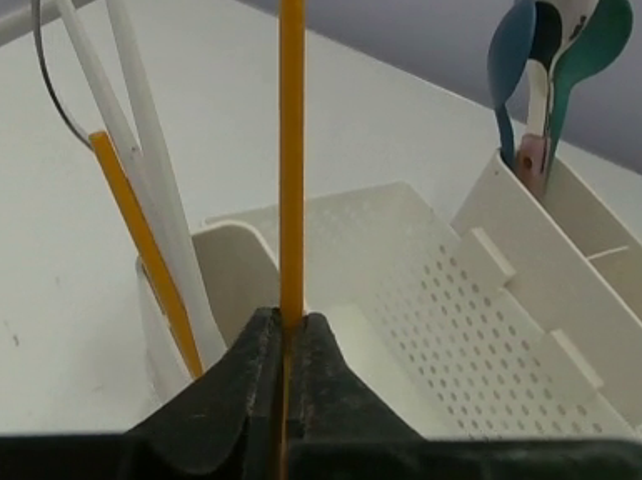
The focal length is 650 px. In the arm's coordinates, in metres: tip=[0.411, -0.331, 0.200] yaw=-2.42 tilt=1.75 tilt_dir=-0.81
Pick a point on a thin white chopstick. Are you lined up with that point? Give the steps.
Thin white chopstick: pixel (179, 252)
Where the gripper would land if it went straight down: (294, 323)
Gap right in the image ~ -0.028 m
Gap up in the image ~ 0.013 m
Image right, in the arm's axes = (cos(yaw), sin(yaw)) = (cos(-2.42), sin(-2.42)) = (-0.751, -0.661)
Image up, in the arm's axes = (-sin(yaw), cos(yaw)) = (0.661, -0.751)
Move = gap right * image right + gap up * image up = -0.028 * (-0.751, -0.661) + 0.013 * (0.661, -0.751) = (0.030, 0.009) m
Goal = tip + move = (0.411, -0.331) + (0.030, 0.009) = (0.441, -0.322) m
Length of the move = sqrt(0.030**2 + 0.009**2) = 0.031 m
Lined up (within 0.02 m)? 0.031 >= 0.02, so no
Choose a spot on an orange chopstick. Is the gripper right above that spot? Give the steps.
Orange chopstick: pixel (165, 289)
Where the gripper would land if it went straight down: (294, 323)
Gap right in the image ~ -0.031 m
Gap up in the image ~ 0.016 m
Image right, in the arm's axes = (cos(yaw), sin(yaw)) = (cos(-2.42), sin(-2.42)) = (-0.751, -0.661)
Image up, in the arm's axes = (-sin(yaw), cos(yaw)) = (0.661, -0.751)
Move = gap right * image right + gap up * image up = -0.031 * (-0.751, -0.661) + 0.016 * (0.661, -0.751) = (0.034, 0.008) m
Goal = tip + move = (0.411, -0.331) + (0.034, 0.008) = (0.445, -0.323) m
Length of the move = sqrt(0.034**2 + 0.008**2) = 0.035 m
Lined up (within 0.02 m)? 0.035 >= 0.02, so no
